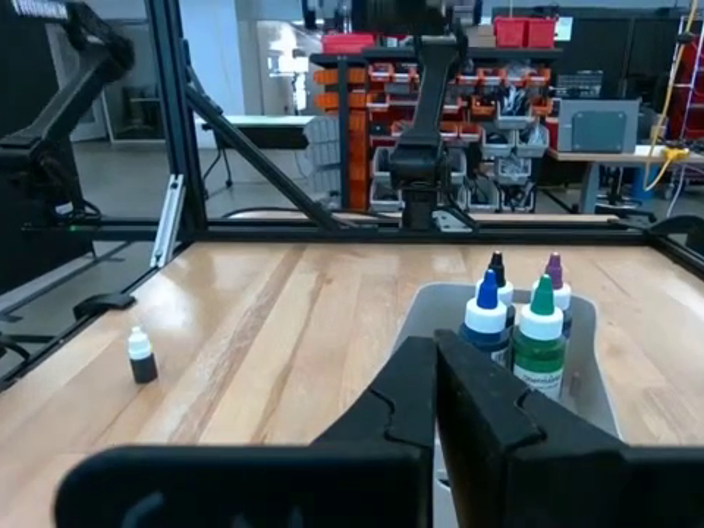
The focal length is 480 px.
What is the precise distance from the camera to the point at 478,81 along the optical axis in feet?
6.841

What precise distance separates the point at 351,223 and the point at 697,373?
0.504 meters

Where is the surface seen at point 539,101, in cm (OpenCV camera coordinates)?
(86.5, -74.9, 213.6)

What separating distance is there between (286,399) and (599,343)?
0.988ft

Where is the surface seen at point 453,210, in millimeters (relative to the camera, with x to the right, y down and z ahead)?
(165, -86, 756)

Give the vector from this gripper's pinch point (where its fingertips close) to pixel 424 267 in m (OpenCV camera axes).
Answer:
(0.082, -0.014, 0.543)

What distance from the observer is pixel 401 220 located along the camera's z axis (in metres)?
0.767

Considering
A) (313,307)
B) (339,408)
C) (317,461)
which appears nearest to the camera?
(317,461)

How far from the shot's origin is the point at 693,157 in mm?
2034

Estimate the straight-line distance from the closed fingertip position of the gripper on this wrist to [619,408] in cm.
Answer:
33.0

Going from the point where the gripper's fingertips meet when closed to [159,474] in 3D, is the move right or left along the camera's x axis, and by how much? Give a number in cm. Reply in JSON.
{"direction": "left", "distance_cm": 3.3}

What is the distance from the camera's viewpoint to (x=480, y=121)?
2.161 metres

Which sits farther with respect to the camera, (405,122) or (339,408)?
(405,122)

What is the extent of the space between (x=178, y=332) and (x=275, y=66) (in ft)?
15.422

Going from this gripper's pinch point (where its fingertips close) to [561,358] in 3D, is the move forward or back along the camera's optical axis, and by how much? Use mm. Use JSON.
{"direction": "forward", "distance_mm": 197}

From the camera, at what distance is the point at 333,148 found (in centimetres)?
262.4

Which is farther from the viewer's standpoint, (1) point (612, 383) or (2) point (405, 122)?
(2) point (405, 122)

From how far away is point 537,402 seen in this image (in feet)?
0.225

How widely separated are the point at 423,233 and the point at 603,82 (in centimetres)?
339.3

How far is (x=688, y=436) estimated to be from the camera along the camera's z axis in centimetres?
32.6

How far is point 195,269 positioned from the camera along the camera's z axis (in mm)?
666

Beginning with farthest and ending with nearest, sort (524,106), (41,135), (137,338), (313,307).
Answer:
(524,106), (41,135), (313,307), (137,338)

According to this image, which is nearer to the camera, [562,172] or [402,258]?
[402,258]

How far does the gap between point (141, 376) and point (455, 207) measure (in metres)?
0.525

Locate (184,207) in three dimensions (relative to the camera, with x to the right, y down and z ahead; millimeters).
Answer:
(-255, -86, 747)

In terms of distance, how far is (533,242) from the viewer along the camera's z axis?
722 mm

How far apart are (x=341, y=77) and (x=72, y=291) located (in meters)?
1.854
